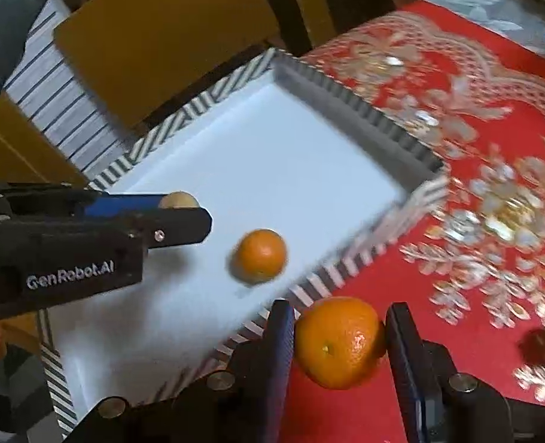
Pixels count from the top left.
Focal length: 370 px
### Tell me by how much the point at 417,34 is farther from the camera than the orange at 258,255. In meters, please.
0.108

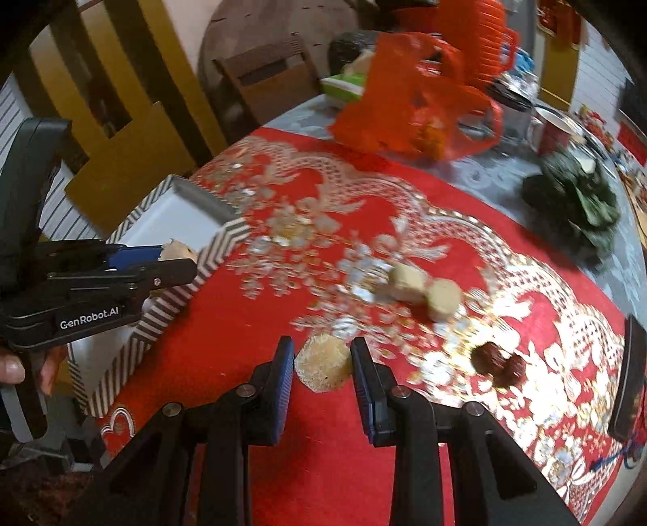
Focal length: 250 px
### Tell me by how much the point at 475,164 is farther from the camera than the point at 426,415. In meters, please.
0.226

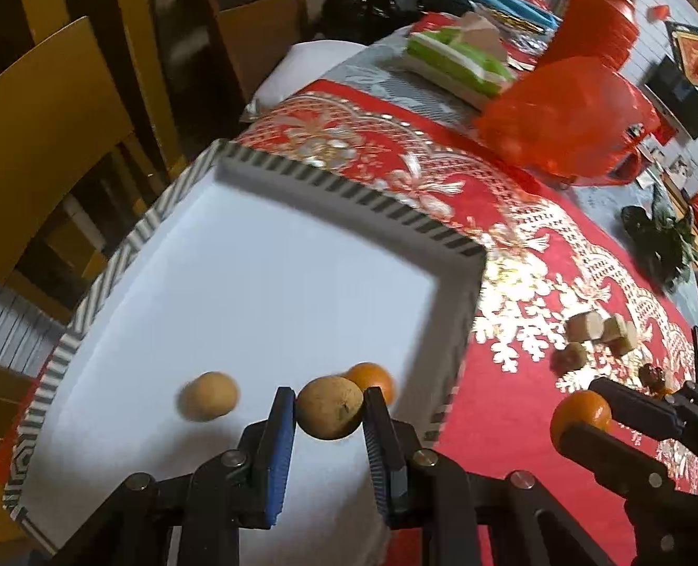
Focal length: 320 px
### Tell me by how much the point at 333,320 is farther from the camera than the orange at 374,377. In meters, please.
0.043

